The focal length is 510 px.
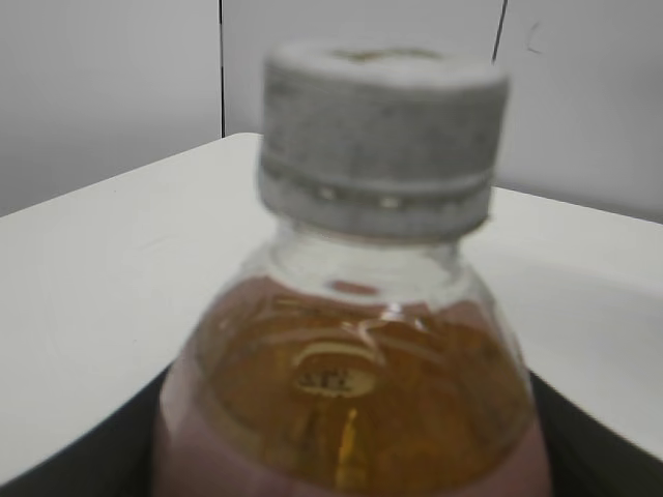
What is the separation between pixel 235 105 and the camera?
771 millimetres

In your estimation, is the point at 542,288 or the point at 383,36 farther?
the point at 383,36

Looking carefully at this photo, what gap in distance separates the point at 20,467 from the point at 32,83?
45.7 centimetres

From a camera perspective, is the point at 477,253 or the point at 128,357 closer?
the point at 128,357

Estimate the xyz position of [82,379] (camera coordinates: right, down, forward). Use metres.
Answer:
(-0.134, 0.080, 0.277)

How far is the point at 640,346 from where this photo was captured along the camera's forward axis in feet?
1.133

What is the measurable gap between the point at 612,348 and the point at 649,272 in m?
0.138

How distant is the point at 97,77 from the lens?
612 mm

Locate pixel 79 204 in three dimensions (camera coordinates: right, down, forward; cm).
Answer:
(-23.1, -2.5, 47.0)

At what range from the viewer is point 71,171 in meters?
0.619

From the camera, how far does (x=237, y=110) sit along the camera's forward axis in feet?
2.530

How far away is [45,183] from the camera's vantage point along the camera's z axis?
59.5 centimetres

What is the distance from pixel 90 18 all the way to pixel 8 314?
402 millimetres

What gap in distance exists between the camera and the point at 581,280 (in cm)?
41.9

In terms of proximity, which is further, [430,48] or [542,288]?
[430,48]

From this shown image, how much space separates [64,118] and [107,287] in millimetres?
327

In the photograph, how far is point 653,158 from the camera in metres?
0.533
